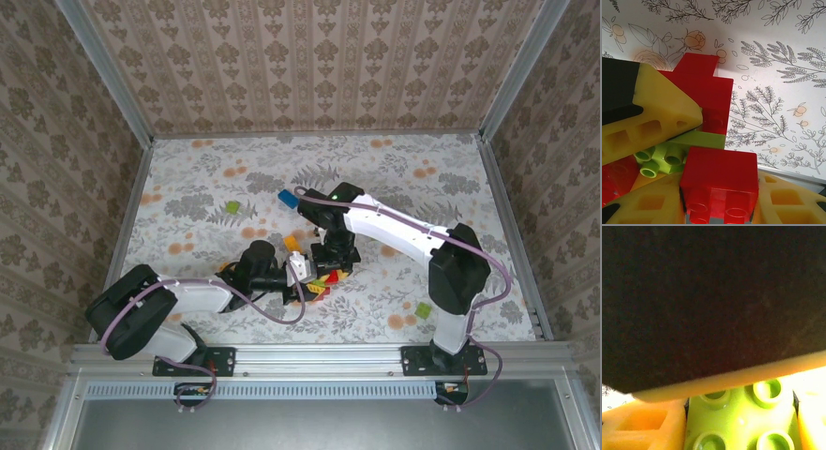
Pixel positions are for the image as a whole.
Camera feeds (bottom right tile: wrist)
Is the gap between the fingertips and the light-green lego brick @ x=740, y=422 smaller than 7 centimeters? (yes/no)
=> Yes
